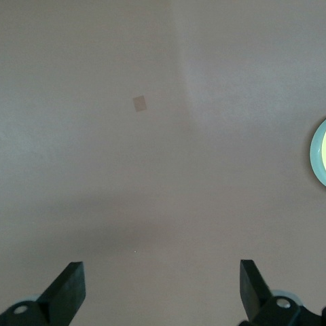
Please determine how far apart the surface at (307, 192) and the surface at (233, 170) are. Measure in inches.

Straight line: 6.7 inches.

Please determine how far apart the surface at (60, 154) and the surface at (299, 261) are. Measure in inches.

Straight line: 22.5 inches.

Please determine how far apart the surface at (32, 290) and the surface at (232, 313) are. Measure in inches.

Straight line: 17.6 inches.

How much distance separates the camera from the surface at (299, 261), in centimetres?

It's about 56.1 centimetres away.

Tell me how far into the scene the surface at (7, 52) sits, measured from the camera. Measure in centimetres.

55.7 centimetres from the camera.

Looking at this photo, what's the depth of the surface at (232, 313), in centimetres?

Around 57.7 centimetres.

